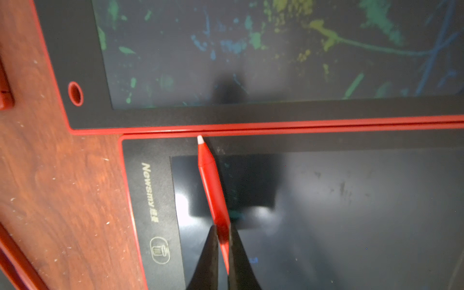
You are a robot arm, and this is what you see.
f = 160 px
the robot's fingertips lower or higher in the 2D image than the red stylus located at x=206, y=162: Lower
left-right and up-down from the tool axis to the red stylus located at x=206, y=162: 0.4 inches to the left / 1.7 inches up
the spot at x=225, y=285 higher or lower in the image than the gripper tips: Lower
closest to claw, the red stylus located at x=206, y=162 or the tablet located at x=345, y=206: The red stylus
